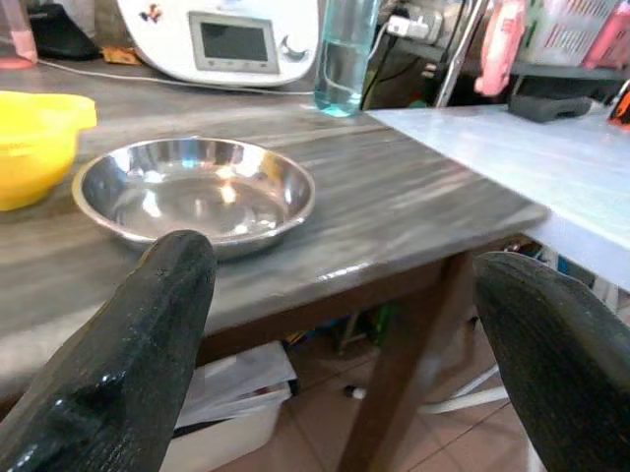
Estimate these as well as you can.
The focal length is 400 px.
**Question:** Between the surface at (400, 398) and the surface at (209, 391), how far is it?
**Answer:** 337 mm.

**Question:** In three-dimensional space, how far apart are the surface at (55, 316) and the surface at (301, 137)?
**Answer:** 338 mm.

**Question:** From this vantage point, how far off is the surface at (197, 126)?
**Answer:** 451 mm.

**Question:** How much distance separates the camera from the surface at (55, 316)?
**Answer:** 203 mm.

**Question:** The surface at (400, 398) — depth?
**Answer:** 497 mm.

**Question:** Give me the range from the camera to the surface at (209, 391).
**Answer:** 667 mm.

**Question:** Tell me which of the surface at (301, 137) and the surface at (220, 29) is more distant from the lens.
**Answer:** The surface at (220, 29).

